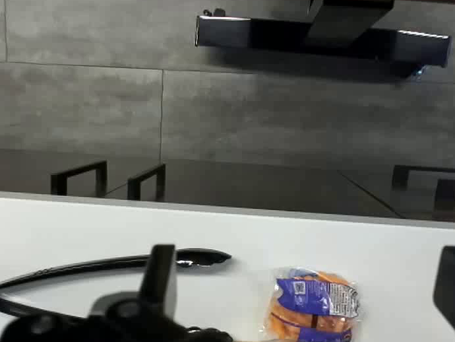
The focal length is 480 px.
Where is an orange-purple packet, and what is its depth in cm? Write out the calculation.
Position in the image: (314, 308)
Edges: (271, 298), (357, 318)
Apparent span = sqrt((357 - 271)^2 + (318 - 298)^2) = 88 px
Physical span: about 9.7 cm
Depth = focal length * physical span / apparent span = 480 * 9.7 / 88 = 52.9 cm
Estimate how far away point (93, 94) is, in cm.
187.9
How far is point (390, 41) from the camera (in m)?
1.72
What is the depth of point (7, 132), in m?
1.94
